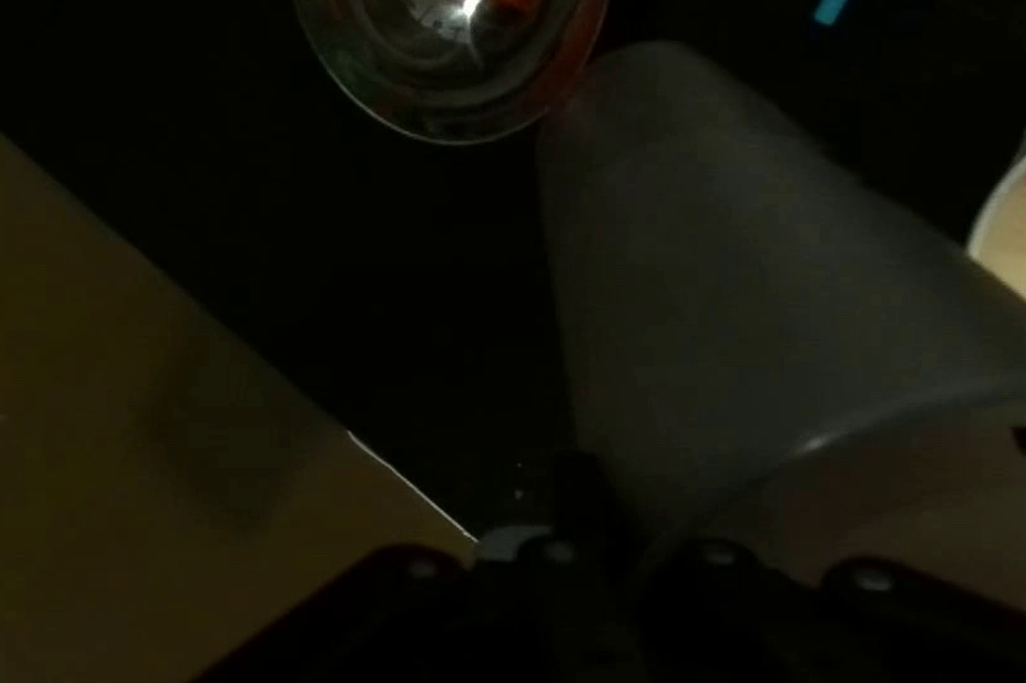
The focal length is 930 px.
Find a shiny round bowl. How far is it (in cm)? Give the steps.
Location: (448, 37)
Edge pixels: (316, 52), (590, 52)
Apparent size = 590 - 316 = 274 px
Physical size ~ 10.2 cm
Distance from the camera = focal length * physical size / apparent size = 930 * 10.2 / 274 = 34.6 cm
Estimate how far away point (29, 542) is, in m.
0.409
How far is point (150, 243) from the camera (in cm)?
51.9
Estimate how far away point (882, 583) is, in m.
0.119
